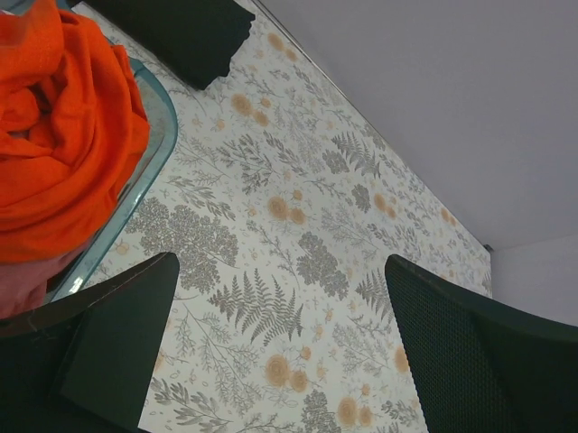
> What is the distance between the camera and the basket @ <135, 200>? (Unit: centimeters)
33.6 centimeters from the camera.
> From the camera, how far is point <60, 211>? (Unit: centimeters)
It's about 26.8 centimeters away.
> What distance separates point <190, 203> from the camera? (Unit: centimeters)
Approximately 46.5 centimeters.
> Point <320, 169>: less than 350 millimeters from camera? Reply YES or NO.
NO
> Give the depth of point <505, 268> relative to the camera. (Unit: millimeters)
It's 1034 millimeters away.
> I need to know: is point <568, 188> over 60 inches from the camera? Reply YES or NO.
NO
